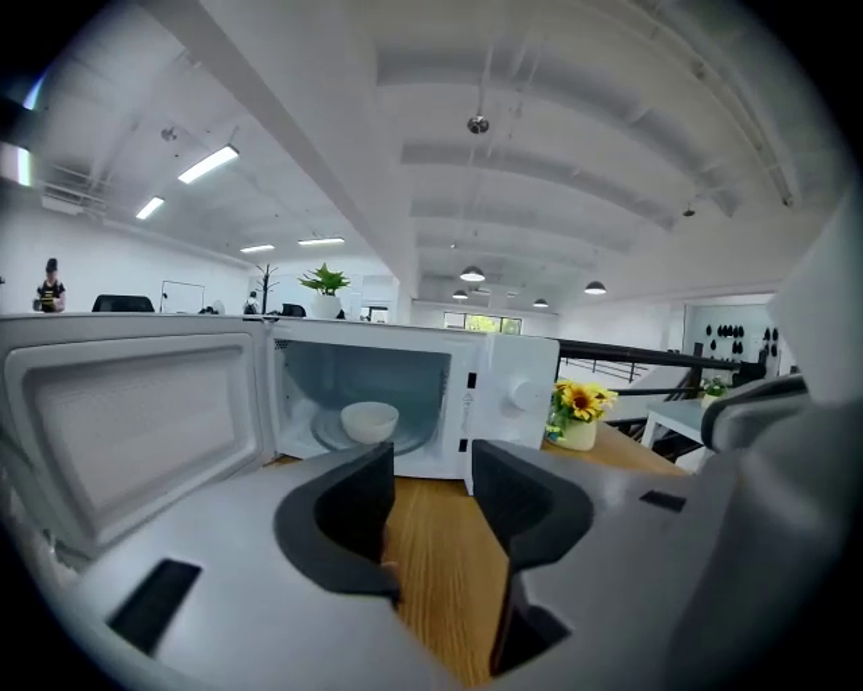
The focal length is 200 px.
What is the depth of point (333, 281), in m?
0.359
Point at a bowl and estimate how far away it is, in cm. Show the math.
Position in the image: (368, 420)
Edges: (341, 423), (397, 423)
Apparent size = 397 - 341 = 56 px
Real size ~ 9.5 cm
Depth = focal length * real size / apparent size = 200 * 9.5 / 56 = 33.9 cm
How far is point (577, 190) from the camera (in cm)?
265.5
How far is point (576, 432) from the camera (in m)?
0.394
